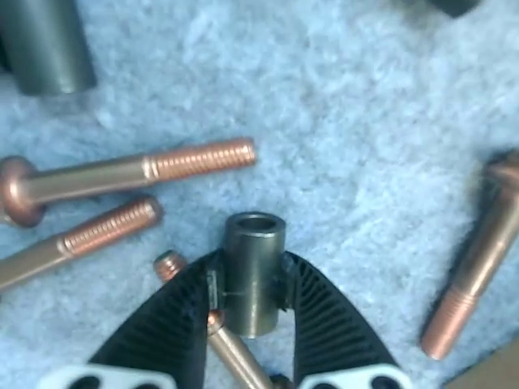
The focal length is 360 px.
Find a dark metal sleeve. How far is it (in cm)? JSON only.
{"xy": [255, 234], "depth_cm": 10.0}
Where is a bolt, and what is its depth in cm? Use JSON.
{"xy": [138, 215], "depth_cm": 10.7}
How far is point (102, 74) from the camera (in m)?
0.10
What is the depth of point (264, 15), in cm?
9.1
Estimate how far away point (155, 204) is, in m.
0.11
